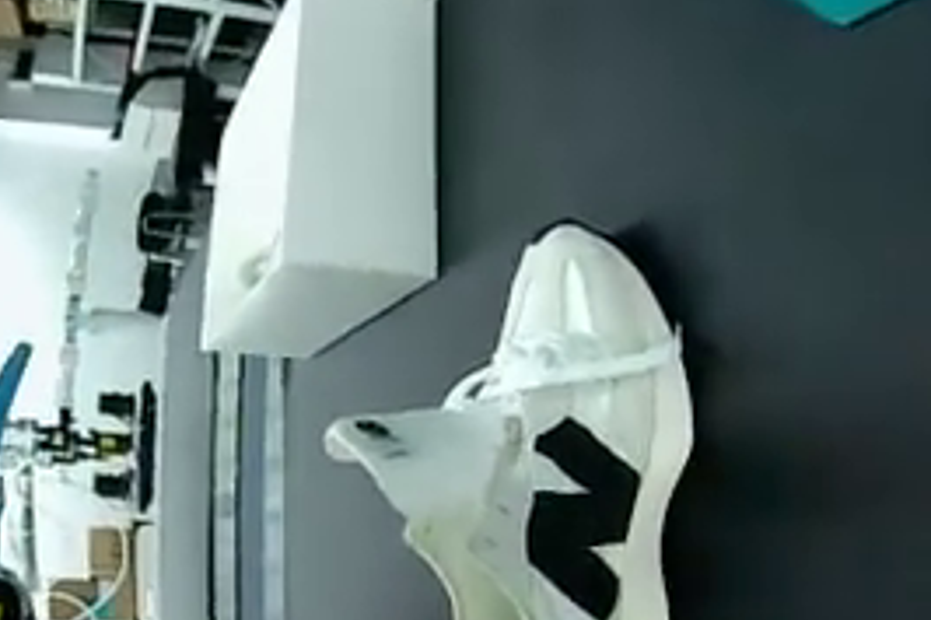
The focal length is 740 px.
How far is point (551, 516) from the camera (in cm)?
34.6
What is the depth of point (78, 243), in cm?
379.2
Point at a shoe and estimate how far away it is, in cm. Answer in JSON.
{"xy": [530, 485], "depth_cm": 34.8}
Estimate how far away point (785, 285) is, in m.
0.32
